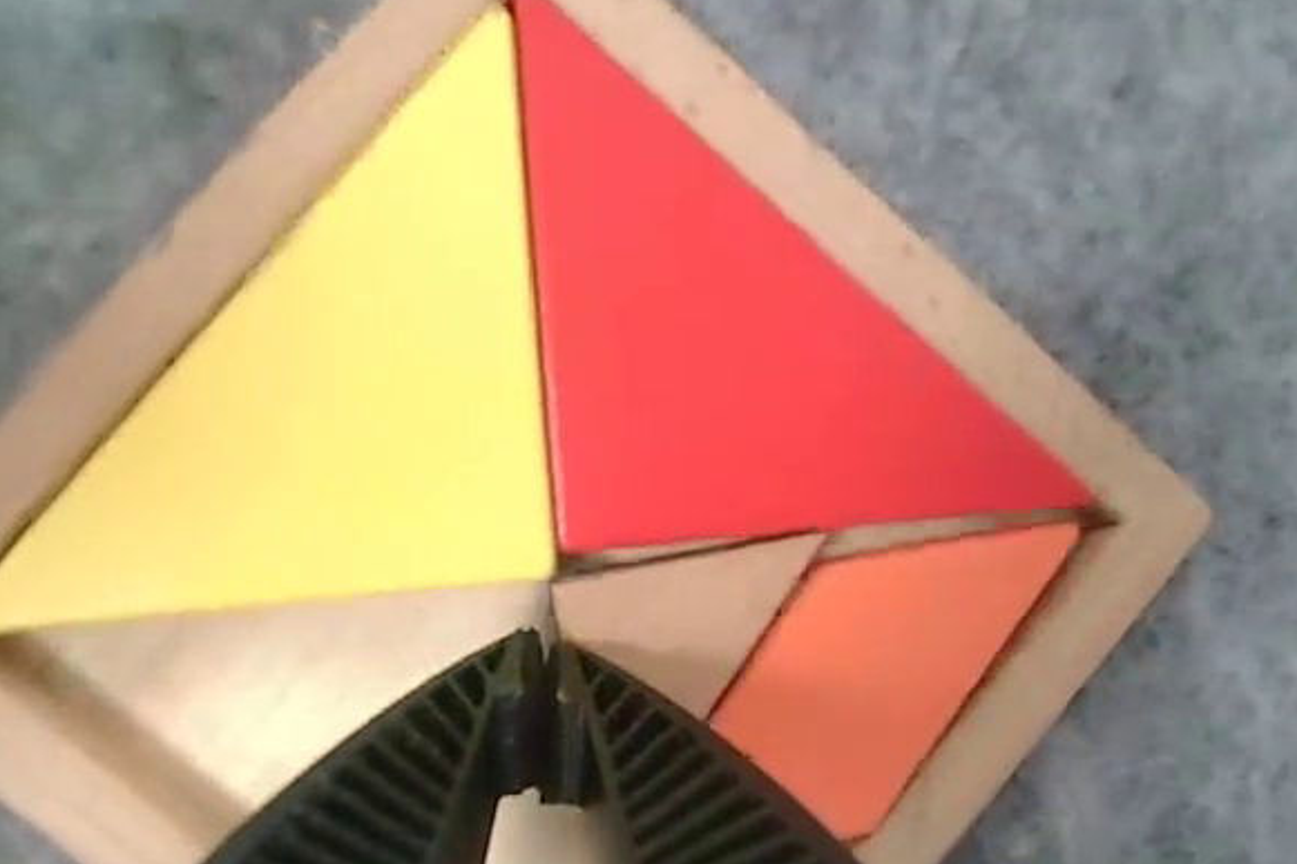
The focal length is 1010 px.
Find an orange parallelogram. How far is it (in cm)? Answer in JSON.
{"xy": [885, 655], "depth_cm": 12.8}
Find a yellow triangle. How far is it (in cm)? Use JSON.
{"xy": [338, 420], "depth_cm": 12.1}
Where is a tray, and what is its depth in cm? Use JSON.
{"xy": [1141, 577], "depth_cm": 13.2}
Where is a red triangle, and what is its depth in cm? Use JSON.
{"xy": [715, 351], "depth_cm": 12.5}
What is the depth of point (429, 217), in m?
0.12
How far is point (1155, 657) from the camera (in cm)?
14.0
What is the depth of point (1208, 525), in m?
0.14
